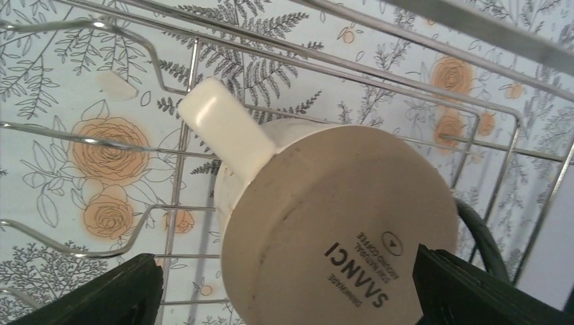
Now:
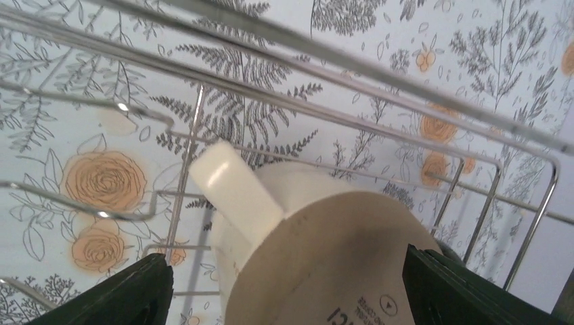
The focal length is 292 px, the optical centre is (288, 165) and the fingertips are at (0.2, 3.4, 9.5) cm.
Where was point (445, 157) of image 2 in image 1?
[461, 118]
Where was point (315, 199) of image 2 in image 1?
[310, 134]
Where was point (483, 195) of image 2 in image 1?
[502, 151]
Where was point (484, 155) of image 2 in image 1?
[503, 106]
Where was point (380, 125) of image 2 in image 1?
[385, 72]
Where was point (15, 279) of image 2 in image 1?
[33, 245]
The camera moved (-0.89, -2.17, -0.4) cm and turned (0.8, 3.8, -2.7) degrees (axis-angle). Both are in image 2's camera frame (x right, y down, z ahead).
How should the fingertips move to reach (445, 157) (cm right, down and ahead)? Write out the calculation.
In image 1: (461, 118)
Lens distortion: small
Without the rotation = (461, 118) rotated by (-0.8, -3.8, 2.7) degrees = (437, 131)
Disparity in y = 131 - 157 = -26 px
Pixels from centre = 131 - 165 = -34 px
Depth = (focal length * move down - pixels from centre * move ahead) / disparity = (292 * (-2.17) - (-34) * (-0.4)) / (-26) = (-633.64 - 13.6) / (-26) = -647.24 / (-26) = 24.9 cm
Right of the camera ≈ 13.6 cm
Down from the camera ≈ -0.7 cm
From the fingertips = (right, down, depth) - fingertips = (13.6, -0.7, 24.9) - (0.2, 3.4, 9.5) = (13.4, -4.1, 15.4) cm
Between the fingers? no
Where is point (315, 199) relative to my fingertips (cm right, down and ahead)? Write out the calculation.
In image 1: (310, 134)
Lens distortion: small
Without the rotation = (310, 134) rotated by (-0.8, -3.8, 2.7) degrees = (292, 139)
Disparity in y = 139 - 199 = -60 px
Pixels from centre = 139 - 165 = -26 px
Depth = (focal length * move down - pixels from centre * move ahead) / disparity = (292 * (-2.17) - (-26) * (-0.4)) / (-60) = (-633.64 - 10.4) / (-60) = -644.04 / (-60) = 10.7 cm
Right of the camera = (x - centre x) * depth / focal length = (315 - 288) * 10.7 / 292 = 1.0 cm
Down from the camera = (y - centre y) * depth / focal length = (199 - 165) * 10.7 / 292 = 1.2 cm
From the fingertips = (right, down, depth) - fingertips = (1.0, 1.2, 10.7) - (0.2, 3.4, 9.5) = (0.8, -2.2, 1.2) cm
Between the fingers? no
